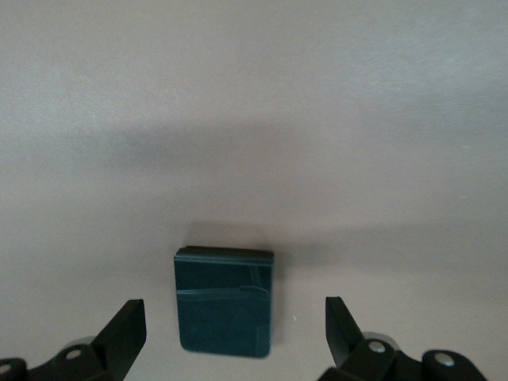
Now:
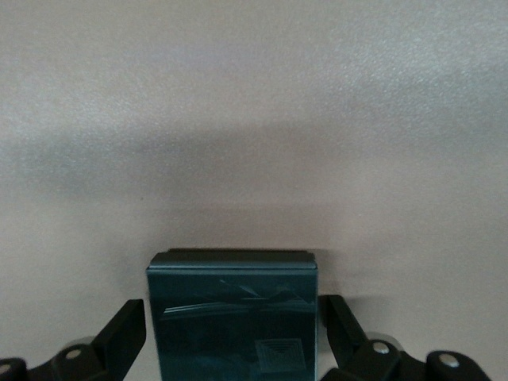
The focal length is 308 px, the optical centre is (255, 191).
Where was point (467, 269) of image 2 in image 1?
[364, 267]
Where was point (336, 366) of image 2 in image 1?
on the gripper
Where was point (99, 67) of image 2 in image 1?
[151, 138]
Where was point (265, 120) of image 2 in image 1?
[247, 174]
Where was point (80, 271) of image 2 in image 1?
[131, 255]
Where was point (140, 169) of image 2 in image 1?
[172, 197]
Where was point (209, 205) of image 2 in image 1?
[212, 220]
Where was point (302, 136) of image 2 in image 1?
[268, 184]
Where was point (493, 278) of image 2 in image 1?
[379, 273]
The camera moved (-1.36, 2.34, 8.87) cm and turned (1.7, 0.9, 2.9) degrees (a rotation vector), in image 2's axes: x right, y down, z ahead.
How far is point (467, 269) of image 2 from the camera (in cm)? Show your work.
Match in image 1: (364, 267)
Lens distortion: small
With the camera's turn undone = (364, 267) rotated by (-1.7, -0.9, -2.9) degrees = (363, 271)
Disparity in x = 363 - 467 = -104 px
Pixels from centre = 363 - 255 = 108 px
Depth = (focal length * move right - pixels from centre * move ahead) / disparity = (308 * (-1.36) - 108 * 8.87) / (-104) = (-418.88 - 957.96) / (-104) = -1376.84 / (-104) = 13.2 cm
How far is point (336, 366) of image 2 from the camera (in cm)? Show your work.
Match in image 1: it moves with the camera, so can't triangulate
Estimated depth ~ 14.9 cm
